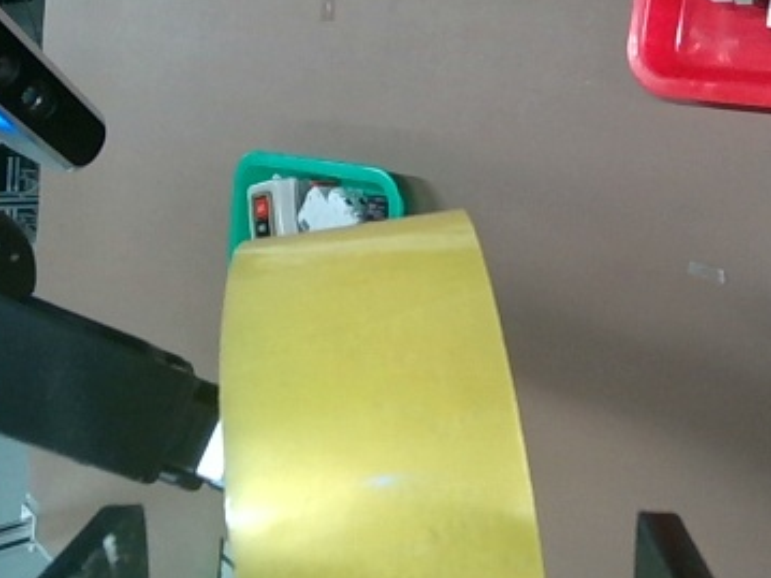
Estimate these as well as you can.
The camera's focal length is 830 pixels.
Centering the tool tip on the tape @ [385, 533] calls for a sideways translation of 0.2 cm to the left.
